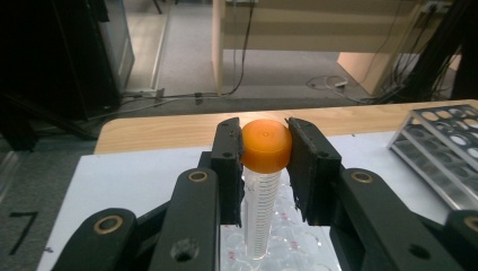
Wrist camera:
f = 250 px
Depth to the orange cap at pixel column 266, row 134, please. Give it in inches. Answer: Estimated at 3.8 in.
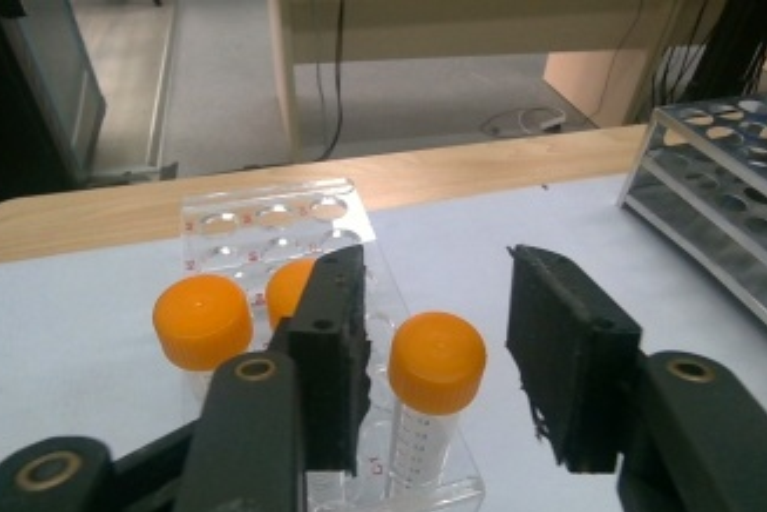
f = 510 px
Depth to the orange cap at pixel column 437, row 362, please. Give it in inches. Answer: Estimated at 4.2 in.
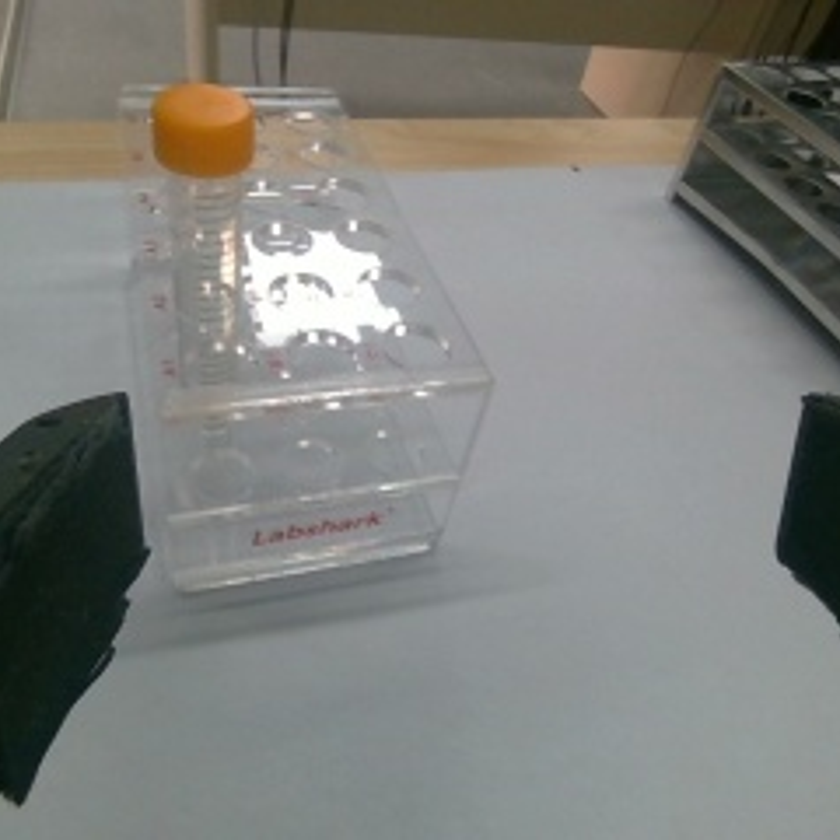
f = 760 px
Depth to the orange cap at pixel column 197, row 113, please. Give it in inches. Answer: Estimated at 5.9 in.
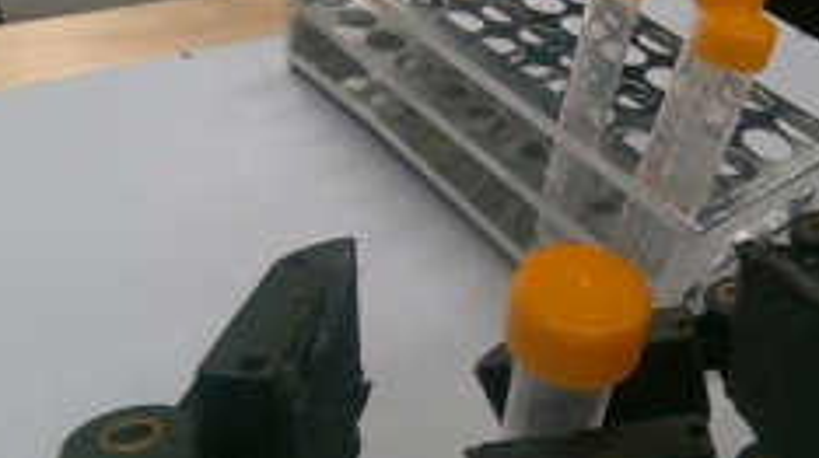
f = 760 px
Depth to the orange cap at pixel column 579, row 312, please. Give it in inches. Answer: Estimated at 4.2 in.
